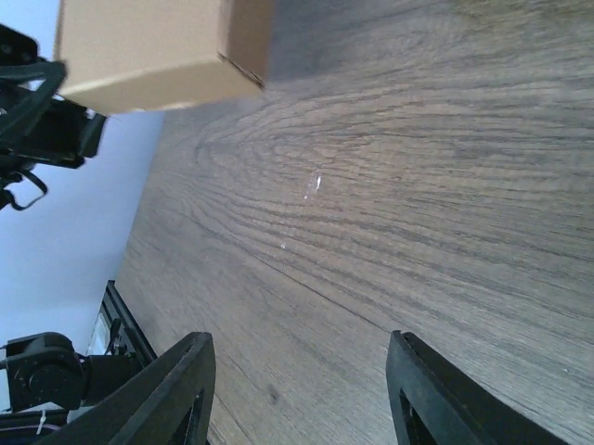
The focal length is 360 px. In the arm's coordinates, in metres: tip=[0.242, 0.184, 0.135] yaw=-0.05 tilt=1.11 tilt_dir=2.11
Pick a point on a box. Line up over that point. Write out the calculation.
Box: at (135, 55)
Going straight down, the gripper lands at: (497, 362)
Gap right in the image ≈ -0.150 m
Gap up in the image ≈ 0.211 m
Image right, in the arm's axes = (cos(yaw), sin(yaw)) = (cos(-0.05), sin(-0.05)) = (0.999, -0.050)
Image up, in the arm's axes = (-sin(yaw), cos(yaw)) = (0.050, 0.999)
Move = gap right · image right + gap up · image up = -0.150 · (0.999, -0.050) + 0.211 · (0.050, 0.999) = (-0.139, 0.218) m
New position = tip + move = (0.242, 0.184) + (-0.139, 0.218) = (0.103, 0.402) m
Distance to move = √((-0.139)² + 0.218²) = 0.259 m
Lined up to begin with (within 0.02 m)? 0.259 ≥ 0.02, so no
